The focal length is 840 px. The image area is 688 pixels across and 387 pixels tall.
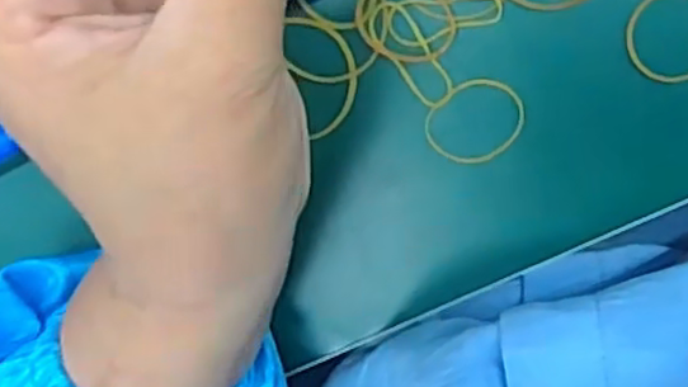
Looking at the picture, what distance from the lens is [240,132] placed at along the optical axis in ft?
0.632

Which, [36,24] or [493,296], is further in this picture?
[493,296]

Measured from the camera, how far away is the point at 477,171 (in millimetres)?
331

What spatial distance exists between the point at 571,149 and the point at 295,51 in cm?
11.6

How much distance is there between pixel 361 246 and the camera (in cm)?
32.9

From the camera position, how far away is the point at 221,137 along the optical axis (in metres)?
0.191

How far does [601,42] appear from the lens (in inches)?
12.26

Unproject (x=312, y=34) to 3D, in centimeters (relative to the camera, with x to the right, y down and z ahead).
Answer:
(-1.0, -5.5, 29.1)

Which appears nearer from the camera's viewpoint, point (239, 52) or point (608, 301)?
point (239, 52)

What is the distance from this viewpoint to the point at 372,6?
28.7cm

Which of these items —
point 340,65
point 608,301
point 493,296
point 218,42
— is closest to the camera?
point 218,42

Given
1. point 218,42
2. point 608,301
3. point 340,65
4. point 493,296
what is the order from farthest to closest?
1. point 493,296
2. point 340,65
3. point 608,301
4. point 218,42

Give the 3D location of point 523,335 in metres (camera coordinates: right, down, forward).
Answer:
(0.056, 0.044, 0.259)

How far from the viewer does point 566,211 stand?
327 mm

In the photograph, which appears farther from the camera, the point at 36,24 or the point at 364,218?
the point at 364,218

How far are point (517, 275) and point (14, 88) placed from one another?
204 mm

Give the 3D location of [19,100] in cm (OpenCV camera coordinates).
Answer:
(-6.8, -2.0, 19.1)

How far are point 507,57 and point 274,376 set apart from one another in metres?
0.145

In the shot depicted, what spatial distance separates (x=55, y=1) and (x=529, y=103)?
193mm

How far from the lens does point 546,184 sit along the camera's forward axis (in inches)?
12.90

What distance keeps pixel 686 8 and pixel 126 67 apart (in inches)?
7.34

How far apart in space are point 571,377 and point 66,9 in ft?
0.559

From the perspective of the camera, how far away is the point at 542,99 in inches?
12.73
